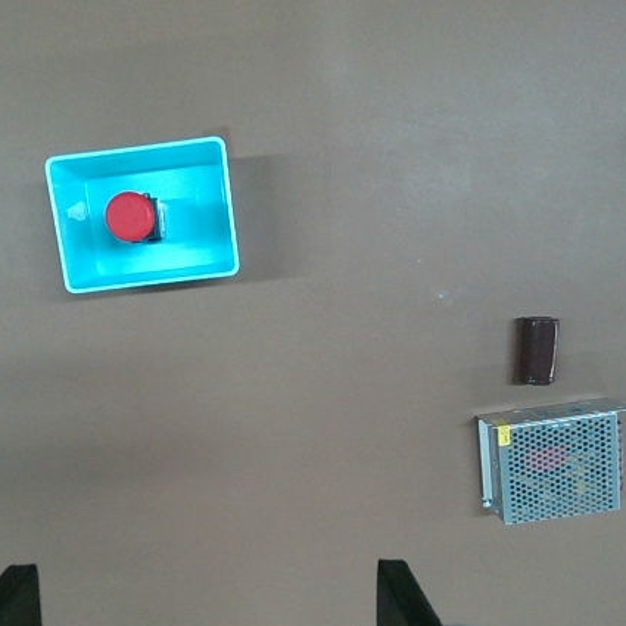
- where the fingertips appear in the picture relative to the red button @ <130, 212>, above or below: Below.
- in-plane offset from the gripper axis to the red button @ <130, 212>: 0.08 meters left; 0.15 meters up.
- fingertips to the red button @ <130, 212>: 0.34 meters.
